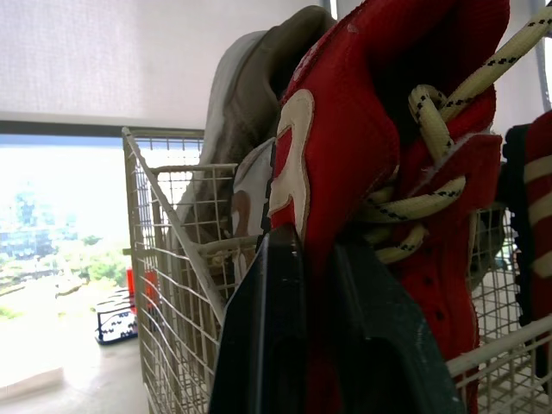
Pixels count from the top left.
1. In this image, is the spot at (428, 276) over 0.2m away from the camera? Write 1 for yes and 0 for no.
0
